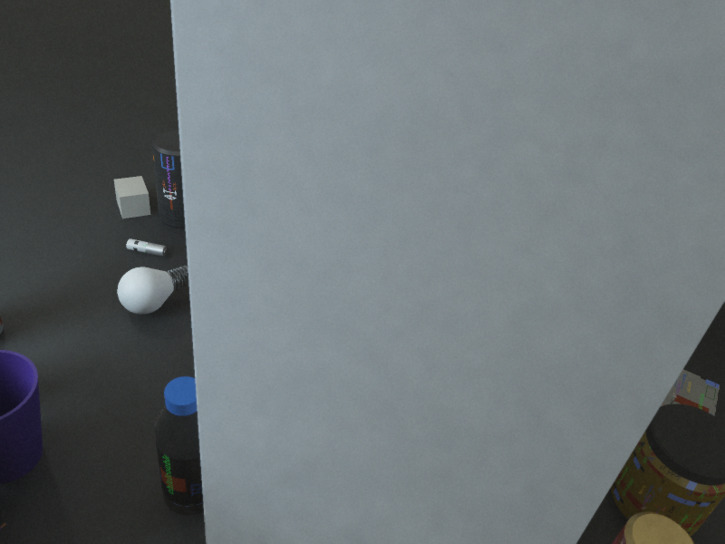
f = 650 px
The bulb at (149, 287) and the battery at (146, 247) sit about 12.9 centimeters from each other.
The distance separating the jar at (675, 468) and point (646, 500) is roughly 5.3 centimeters.
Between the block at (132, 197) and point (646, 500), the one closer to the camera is point (646, 500).
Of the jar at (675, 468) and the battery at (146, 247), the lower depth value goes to the jar.
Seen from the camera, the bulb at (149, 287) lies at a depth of 75.3 centimeters.
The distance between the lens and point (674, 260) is 26.4 centimeters.
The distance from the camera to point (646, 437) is 60.6 centimeters.
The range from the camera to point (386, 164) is 27.4 centimeters.
